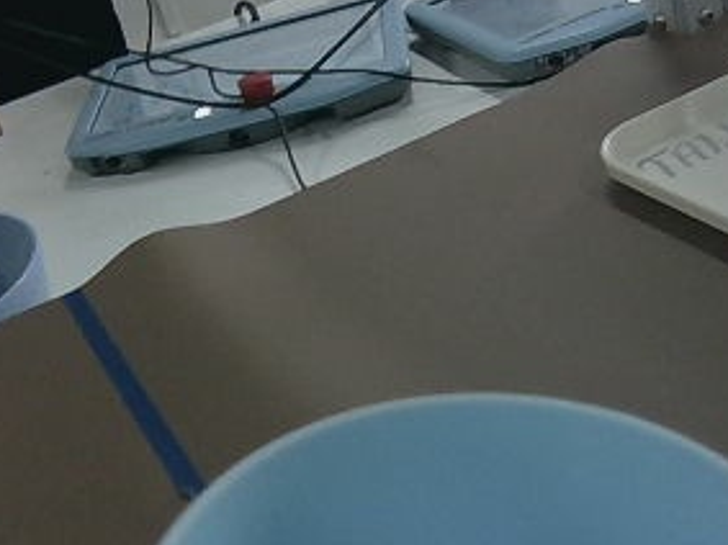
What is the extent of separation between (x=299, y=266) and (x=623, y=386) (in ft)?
0.617

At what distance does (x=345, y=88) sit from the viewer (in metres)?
0.942

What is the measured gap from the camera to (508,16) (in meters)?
0.986

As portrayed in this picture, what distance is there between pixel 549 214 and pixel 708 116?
10.3cm

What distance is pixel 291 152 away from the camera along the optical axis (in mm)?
933

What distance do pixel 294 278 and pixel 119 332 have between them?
3.27 inches

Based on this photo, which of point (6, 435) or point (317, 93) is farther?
point (317, 93)

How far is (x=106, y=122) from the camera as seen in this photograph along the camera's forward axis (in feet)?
3.341

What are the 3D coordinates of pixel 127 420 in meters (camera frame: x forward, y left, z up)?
(0.488, 0.096, -0.060)

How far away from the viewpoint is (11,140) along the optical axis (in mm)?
1114

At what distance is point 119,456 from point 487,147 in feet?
0.850

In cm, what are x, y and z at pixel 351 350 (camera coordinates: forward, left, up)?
(48.9, 0.5, -3.2)

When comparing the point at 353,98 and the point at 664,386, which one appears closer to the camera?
the point at 664,386

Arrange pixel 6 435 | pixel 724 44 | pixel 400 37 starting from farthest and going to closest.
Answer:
pixel 400 37
pixel 724 44
pixel 6 435

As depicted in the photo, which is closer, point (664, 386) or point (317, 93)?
point (664, 386)

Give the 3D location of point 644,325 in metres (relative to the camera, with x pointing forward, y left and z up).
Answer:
(0.455, -0.107, -0.020)

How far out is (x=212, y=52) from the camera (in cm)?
109.7

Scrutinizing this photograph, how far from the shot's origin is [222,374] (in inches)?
19.61

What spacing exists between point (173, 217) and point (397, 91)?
207mm

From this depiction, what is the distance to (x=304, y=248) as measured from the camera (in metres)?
0.575

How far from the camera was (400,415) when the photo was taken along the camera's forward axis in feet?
0.587

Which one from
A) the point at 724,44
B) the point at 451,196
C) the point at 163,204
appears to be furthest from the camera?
the point at 163,204

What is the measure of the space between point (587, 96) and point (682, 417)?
27.8 centimetres
